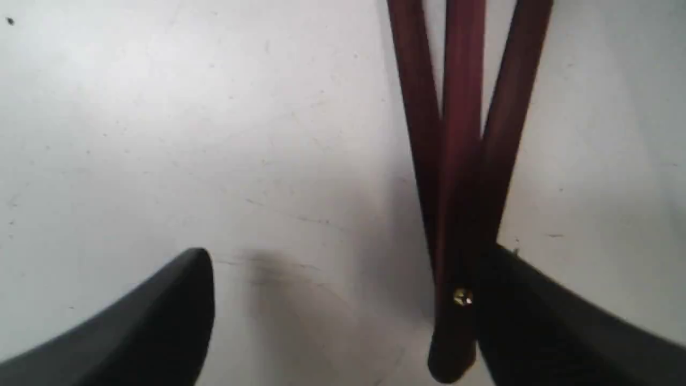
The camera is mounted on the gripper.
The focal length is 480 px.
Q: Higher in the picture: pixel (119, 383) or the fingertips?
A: the fingertips
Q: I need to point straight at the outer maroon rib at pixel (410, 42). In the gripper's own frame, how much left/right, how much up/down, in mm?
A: right 21 / up 54
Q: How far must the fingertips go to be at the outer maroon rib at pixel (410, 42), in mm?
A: 75
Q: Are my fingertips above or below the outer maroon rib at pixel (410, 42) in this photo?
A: below
